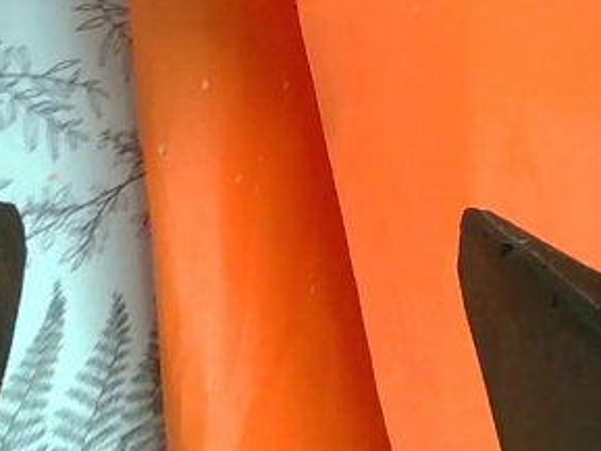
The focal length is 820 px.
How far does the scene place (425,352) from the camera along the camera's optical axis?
0.800 ft

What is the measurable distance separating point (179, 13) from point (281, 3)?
27 mm

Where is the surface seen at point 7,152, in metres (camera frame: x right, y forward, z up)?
(-0.069, 0.185, 0.017)

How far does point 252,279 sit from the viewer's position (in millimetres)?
210

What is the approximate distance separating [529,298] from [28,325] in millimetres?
131

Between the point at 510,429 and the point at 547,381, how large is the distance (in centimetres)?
2.0

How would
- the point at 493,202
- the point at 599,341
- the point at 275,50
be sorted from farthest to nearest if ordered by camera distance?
the point at 493,202 > the point at 275,50 > the point at 599,341

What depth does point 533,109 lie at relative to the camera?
0.26 metres

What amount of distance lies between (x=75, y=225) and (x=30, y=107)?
3.3cm

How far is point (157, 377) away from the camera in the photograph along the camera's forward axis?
23.2cm

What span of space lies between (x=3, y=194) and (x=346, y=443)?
0.12 m

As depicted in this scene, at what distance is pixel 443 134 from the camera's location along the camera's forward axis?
9.29 inches

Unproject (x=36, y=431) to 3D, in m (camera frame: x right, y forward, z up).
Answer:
(-0.068, 0.211, -0.052)

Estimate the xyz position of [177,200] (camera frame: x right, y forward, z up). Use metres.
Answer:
(-0.030, 0.197, 0.006)

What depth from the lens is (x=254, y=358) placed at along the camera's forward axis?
8.48 inches

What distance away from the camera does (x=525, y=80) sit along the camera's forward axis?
25.4 centimetres

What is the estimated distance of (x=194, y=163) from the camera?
0.643 feet

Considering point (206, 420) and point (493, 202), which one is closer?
point (206, 420)

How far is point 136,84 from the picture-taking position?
7.99 inches

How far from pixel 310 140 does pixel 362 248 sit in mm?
35

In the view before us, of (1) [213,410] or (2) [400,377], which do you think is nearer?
(1) [213,410]

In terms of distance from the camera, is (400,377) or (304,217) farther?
(400,377)

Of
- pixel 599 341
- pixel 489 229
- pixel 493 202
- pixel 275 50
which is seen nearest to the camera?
pixel 599 341
